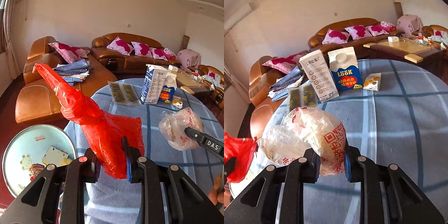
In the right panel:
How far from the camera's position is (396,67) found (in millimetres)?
293

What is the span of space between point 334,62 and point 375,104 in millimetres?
142

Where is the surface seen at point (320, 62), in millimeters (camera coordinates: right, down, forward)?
(-34, -109, 217)

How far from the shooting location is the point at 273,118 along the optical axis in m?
0.301

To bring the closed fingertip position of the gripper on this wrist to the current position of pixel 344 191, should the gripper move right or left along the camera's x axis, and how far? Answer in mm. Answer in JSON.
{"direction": "right", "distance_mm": 20}

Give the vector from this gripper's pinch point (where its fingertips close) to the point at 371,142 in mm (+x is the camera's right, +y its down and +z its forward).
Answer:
(68, 16, 45)

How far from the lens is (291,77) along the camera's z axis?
94.5cm

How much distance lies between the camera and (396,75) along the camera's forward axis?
0.269 metres

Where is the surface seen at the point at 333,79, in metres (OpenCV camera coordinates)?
(-0.006, -0.082, 0.265)

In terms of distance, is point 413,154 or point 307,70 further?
point 307,70

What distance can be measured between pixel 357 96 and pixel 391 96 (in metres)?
0.087

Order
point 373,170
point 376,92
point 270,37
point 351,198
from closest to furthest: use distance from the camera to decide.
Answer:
1. point 373,170
2. point 351,198
3. point 376,92
4. point 270,37

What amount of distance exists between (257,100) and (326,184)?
1.270 m

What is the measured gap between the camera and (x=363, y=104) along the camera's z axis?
24.0cm

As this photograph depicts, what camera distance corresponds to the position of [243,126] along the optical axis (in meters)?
1.514

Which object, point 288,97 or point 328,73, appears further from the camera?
point 288,97

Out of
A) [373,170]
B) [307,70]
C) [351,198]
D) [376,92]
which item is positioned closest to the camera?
[373,170]

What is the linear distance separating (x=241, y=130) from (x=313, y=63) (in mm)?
2192

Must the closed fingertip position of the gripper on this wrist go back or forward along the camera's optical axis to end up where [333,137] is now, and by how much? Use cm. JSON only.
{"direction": "back", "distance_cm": 3.3}

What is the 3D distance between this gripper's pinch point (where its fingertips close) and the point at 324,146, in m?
0.041

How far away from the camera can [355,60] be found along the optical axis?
0.779 ft

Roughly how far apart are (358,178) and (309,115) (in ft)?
0.256

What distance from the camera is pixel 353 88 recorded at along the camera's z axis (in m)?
0.290

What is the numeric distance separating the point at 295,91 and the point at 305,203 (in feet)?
1.089

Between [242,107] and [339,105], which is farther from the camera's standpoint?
[242,107]

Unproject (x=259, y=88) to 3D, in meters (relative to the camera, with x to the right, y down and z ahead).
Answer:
(-0.888, -0.281, 0.980)

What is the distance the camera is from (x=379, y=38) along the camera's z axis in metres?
1.619
